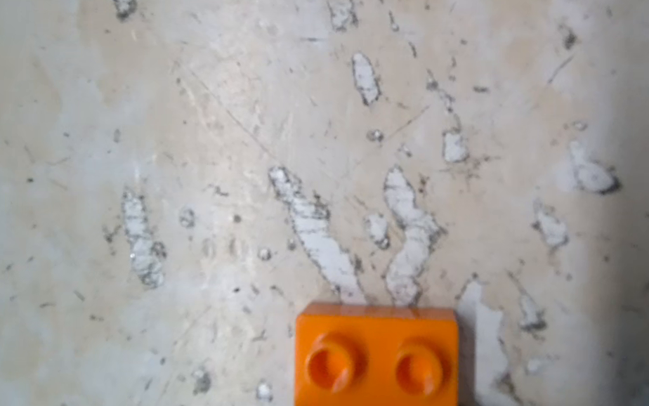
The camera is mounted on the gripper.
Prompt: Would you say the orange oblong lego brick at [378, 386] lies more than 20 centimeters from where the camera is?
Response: no

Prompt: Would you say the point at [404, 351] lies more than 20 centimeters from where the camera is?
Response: no

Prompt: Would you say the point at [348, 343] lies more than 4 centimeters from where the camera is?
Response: yes

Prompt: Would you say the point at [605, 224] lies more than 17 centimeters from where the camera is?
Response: no

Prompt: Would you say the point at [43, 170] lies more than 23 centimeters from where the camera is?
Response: no

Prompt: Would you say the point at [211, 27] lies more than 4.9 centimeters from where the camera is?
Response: yes

